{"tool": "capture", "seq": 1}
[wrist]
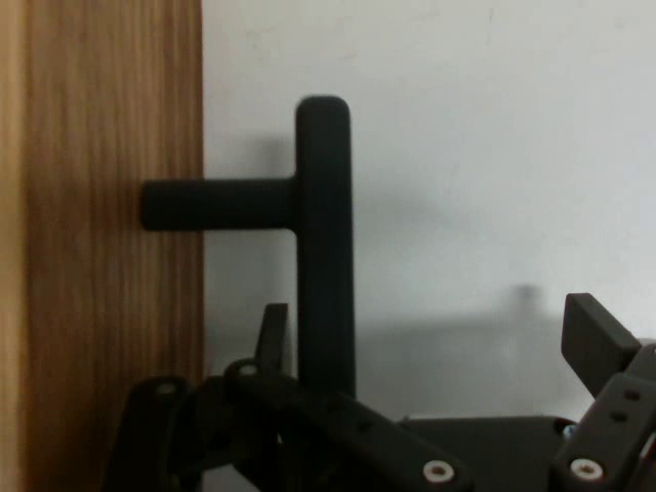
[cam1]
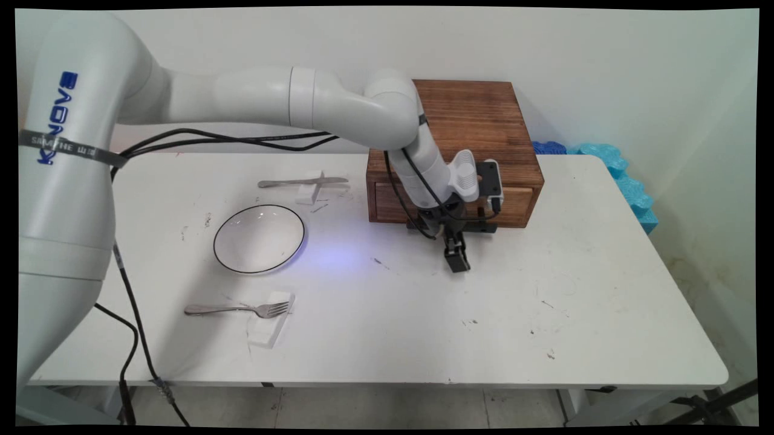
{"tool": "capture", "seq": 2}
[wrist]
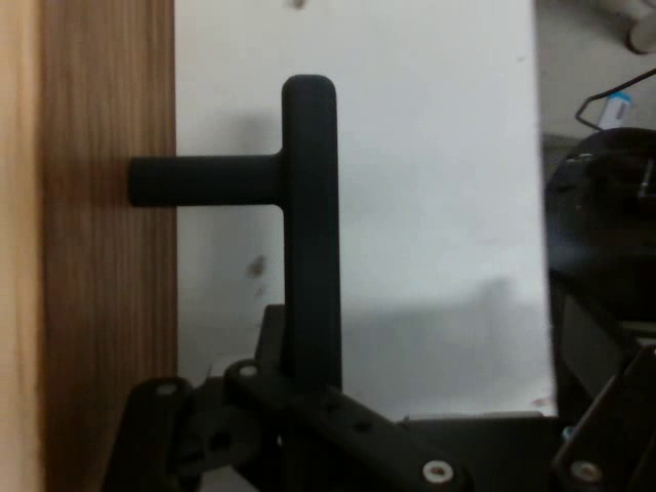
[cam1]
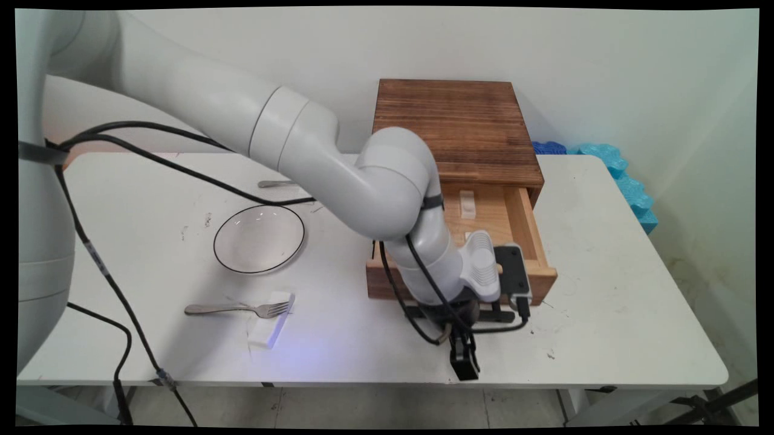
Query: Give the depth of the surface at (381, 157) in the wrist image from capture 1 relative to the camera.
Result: Roughly 21.5 centimetres.
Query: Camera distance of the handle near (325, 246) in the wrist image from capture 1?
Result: I'd estimate 14.4 centimetres.
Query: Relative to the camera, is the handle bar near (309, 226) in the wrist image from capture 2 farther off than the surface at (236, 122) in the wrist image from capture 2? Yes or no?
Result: no
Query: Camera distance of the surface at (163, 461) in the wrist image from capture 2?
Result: Maybe 10.3 centimetres.
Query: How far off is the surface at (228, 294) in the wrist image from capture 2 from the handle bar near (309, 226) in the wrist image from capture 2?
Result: Just about 9.1 centimetres.
